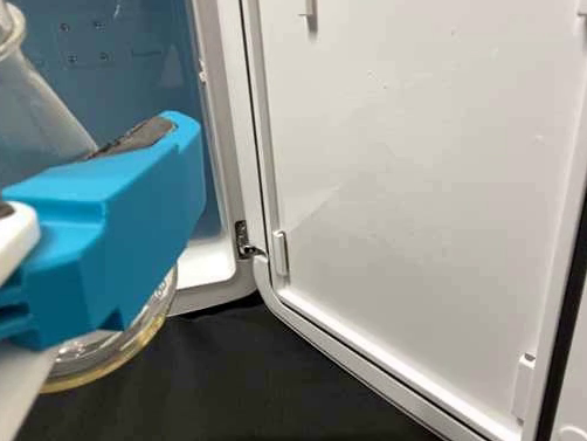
Locate the blue chamber with one point. Don't guess: give "can't see it" if it isn't shown. (108,28)
Of the spot at (502,422) and the spot at (274,142), which lies nearer to the camera? spot at (502,422)
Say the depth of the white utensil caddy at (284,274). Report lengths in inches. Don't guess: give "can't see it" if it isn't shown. can't see it
